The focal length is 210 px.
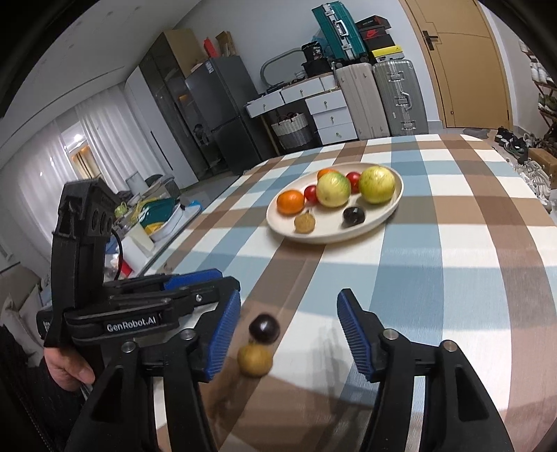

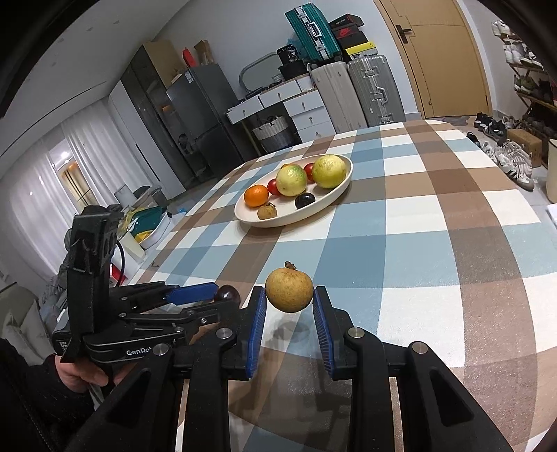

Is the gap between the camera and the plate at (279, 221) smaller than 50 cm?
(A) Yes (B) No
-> (A) Yes
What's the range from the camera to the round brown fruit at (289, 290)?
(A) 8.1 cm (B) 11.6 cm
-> (B) 11.6 cm
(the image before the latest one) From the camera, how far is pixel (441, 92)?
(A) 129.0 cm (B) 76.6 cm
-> (A) 129.0 cm
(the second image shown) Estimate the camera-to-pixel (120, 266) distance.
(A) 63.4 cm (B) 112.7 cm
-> (A) 63.4 cm
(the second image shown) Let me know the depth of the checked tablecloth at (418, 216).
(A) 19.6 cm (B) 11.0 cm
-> (A) 19.6 cm
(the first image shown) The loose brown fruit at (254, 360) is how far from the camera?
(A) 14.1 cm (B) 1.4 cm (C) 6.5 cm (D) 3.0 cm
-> (A) 14.1 cm
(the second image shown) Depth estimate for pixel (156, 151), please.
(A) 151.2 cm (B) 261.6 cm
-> (B) 261.6 cm
